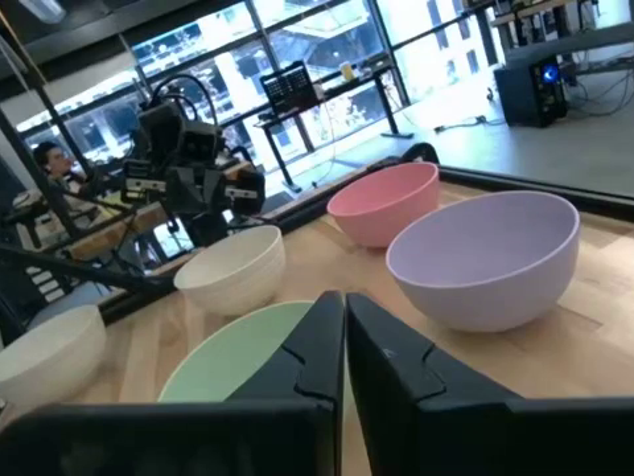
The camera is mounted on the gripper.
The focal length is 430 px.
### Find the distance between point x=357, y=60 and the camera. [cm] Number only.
399

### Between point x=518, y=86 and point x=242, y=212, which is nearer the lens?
point x=242, y=212

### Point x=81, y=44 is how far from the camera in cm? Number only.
356

